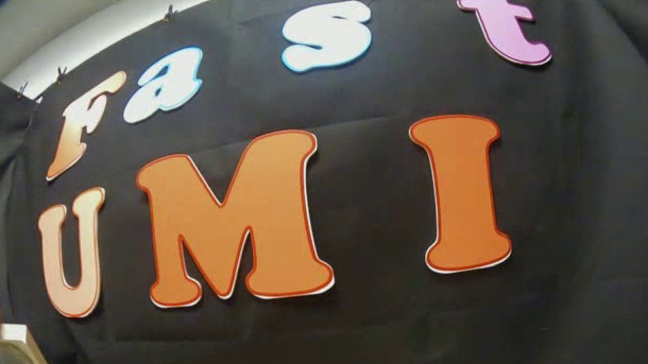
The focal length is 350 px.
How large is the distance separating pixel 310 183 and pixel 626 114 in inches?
23.66

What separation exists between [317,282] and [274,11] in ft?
2.054

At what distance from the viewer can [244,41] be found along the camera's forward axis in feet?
2.063

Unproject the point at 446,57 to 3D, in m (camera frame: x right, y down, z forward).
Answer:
(0.206, -0.269, 0.562)

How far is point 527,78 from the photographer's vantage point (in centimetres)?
53.3

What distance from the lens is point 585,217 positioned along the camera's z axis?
1.454 ft

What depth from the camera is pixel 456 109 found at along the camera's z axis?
52.9 centimetres

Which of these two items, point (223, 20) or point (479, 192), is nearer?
point (479, 192)

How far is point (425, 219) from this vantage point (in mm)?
485

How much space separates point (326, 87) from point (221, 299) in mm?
424

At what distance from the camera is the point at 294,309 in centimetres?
47.4

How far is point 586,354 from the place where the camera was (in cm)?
36.7

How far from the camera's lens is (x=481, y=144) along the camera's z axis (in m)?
0.504

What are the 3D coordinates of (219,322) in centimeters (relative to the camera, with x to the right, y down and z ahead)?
(-17.5, 23.7, 47.9)

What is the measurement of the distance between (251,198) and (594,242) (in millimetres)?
563

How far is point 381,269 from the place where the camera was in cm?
47.5

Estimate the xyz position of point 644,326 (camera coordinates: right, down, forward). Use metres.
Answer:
(0.565, 0.257, 0.350)

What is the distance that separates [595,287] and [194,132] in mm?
735

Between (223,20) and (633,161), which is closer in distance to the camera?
(633,161)

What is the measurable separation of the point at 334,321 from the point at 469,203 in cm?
28.9
